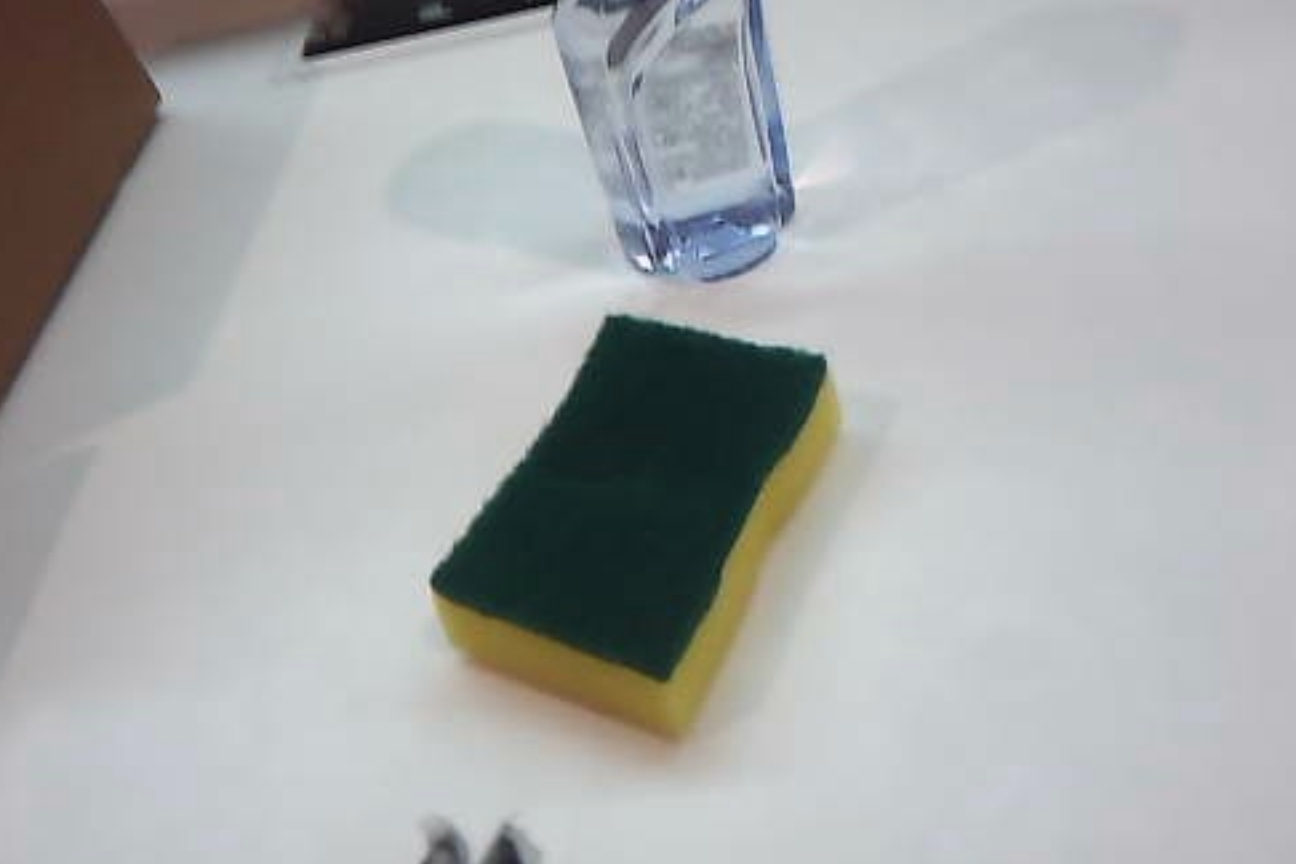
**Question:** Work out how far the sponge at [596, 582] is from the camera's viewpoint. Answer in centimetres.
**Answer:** About 29.3 centimetres.

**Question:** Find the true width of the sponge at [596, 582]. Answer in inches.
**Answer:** About 2.6 inches.

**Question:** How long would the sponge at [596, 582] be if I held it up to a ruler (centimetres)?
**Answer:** About 10.6 centimetres.

